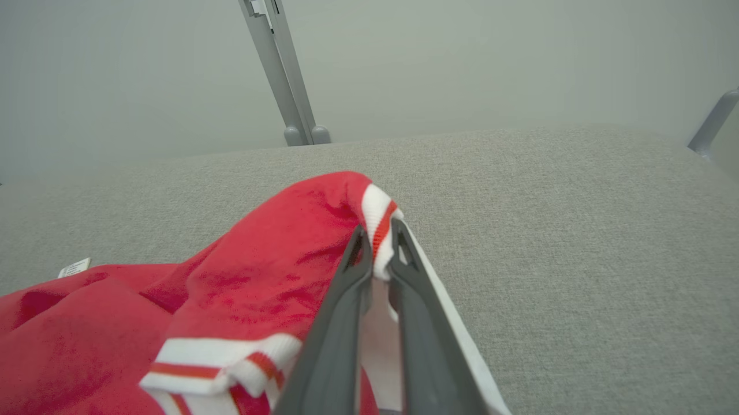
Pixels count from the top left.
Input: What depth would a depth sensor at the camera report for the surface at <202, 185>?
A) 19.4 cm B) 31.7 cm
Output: B
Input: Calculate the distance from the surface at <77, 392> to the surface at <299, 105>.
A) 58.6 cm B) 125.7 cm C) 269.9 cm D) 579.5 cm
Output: A
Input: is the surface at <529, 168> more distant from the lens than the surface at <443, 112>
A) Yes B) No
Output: B
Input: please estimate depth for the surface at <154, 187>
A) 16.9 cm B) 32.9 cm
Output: B
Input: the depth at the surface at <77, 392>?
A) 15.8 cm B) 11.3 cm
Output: A
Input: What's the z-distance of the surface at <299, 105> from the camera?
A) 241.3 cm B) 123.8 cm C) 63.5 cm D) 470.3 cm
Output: C
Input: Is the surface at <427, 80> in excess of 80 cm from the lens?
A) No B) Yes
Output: A
